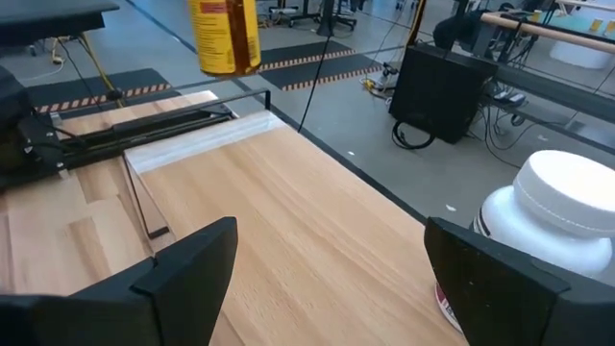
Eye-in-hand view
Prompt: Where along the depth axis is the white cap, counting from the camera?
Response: 15.4cm

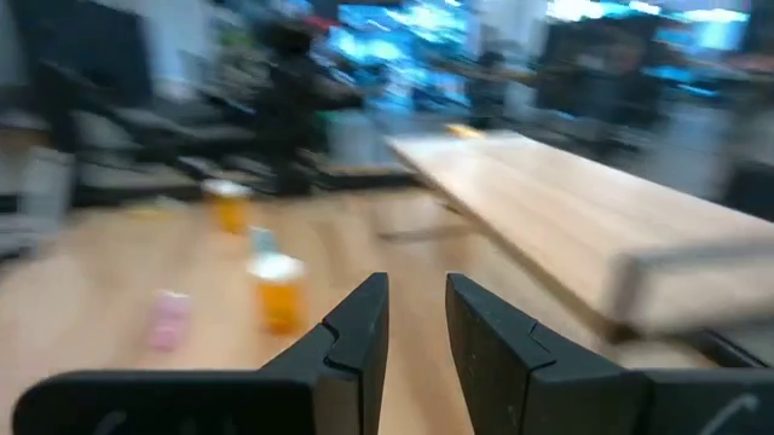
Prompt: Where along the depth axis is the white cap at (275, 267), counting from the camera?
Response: 35.7cm

